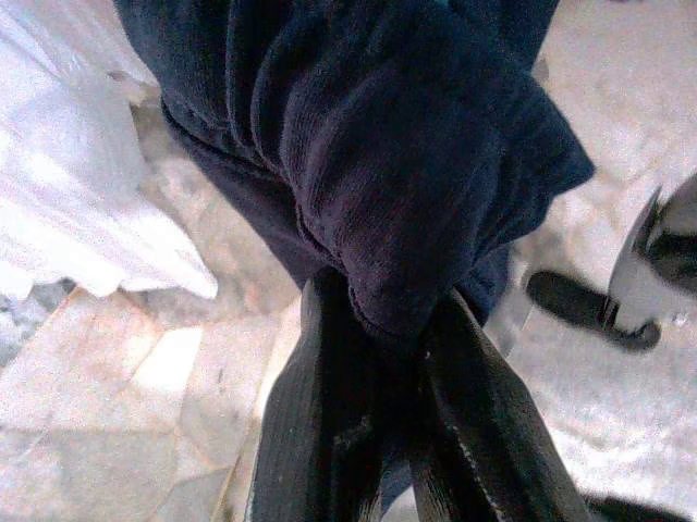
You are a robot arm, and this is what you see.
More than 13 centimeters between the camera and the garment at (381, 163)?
no
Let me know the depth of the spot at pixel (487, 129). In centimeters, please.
6.2 centimeters
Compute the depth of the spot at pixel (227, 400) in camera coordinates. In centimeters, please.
71.5 centimeters
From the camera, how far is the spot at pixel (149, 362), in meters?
0.748 meters
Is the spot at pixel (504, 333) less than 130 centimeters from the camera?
yes
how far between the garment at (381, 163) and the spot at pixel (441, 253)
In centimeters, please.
1.5 centimeters
